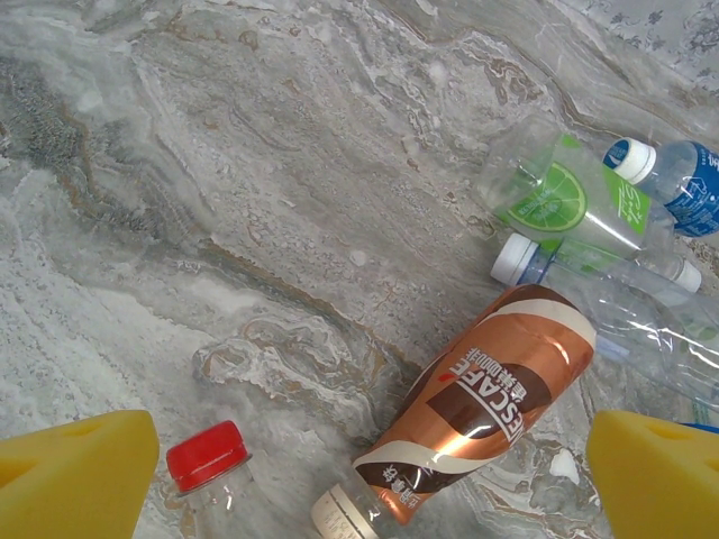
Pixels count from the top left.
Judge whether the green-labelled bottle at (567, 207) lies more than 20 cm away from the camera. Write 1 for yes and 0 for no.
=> 1
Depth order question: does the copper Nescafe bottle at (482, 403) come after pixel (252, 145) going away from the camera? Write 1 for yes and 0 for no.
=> 0
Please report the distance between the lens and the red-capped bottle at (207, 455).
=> 17.2 cm.
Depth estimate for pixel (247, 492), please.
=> 21.1 cm.
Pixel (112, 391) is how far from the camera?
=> 20.7 cm.
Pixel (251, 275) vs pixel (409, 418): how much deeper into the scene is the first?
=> 3.6 cm.
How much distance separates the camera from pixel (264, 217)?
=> 25.8 cm.
